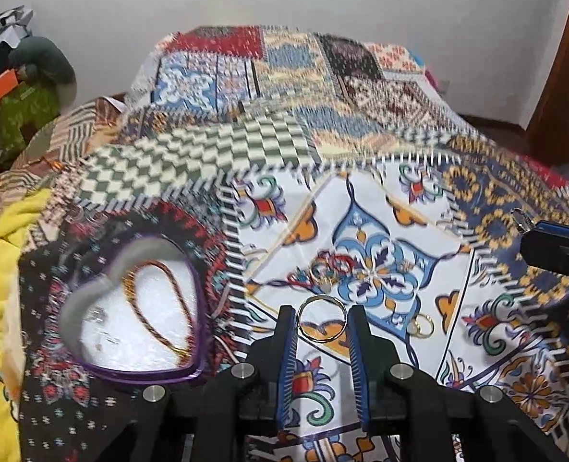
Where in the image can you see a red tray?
Not in frame
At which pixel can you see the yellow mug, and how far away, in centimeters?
Not found
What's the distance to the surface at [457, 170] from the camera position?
26.3cm
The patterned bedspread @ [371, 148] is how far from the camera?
28.9cm
